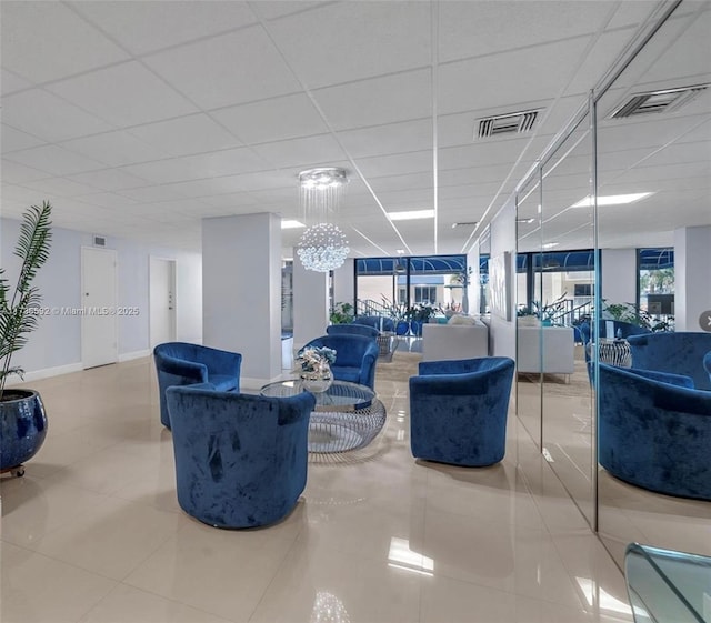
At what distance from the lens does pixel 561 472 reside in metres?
2.89

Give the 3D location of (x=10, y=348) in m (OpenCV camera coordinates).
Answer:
(-2.67, 0.28, 2.77)

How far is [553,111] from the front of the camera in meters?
2.46

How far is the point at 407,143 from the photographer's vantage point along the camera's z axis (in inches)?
116

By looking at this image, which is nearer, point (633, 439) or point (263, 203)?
point (633, 439)

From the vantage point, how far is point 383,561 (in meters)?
1.89

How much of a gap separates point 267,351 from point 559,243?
13.3 feet

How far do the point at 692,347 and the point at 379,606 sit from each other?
1849 millimetres

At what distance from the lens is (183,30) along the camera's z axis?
169cm

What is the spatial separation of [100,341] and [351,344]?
17.6ft

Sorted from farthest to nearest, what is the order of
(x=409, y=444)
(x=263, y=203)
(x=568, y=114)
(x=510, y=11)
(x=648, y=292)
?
(x=263, y=203) → (x=409, y=444) → (x=568, y=114) → (x=648, y=292) → (x=510, y=11)

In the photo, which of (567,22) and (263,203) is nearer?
(567,22)

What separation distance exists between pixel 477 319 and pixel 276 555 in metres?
5.89

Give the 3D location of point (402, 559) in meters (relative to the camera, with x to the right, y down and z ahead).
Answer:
(0.25, 1.32, 1.91)

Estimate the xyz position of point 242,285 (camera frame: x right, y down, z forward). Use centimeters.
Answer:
(-174, -40, 553)

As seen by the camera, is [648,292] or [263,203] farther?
[263,203]

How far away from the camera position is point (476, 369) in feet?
11.0

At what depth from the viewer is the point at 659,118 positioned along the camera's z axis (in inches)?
97.4

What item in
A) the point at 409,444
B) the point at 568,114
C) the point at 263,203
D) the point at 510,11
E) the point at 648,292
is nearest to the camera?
the point at 510,11

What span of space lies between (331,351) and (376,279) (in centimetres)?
875

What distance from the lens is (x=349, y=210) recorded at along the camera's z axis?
5.20 meters

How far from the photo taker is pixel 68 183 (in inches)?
154

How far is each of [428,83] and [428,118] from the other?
1.37ft
